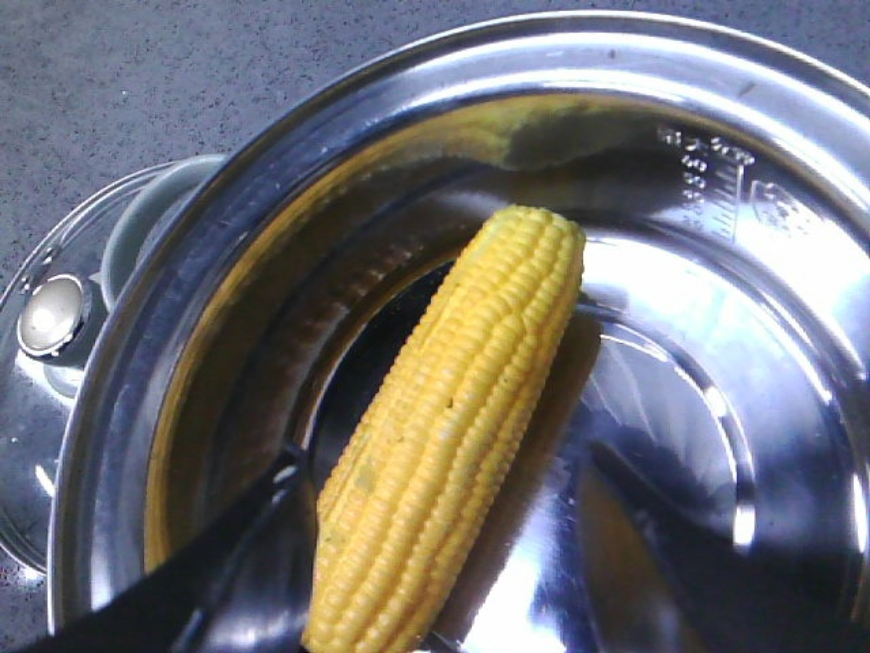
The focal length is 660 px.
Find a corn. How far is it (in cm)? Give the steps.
Position in the image: (409, 493)
Edge pixels: (372, 403), (508, 469)
Apparent span = √((508 - 372)² + (469 - 403)²) = 151 px
Real span ≈ 4.7 cm
Distance from the camera = focal length × real span / apparent span = 660 × 4.7 / 151 = 20.5 cm
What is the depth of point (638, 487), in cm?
9.4
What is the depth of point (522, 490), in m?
0.230
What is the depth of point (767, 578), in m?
0.072
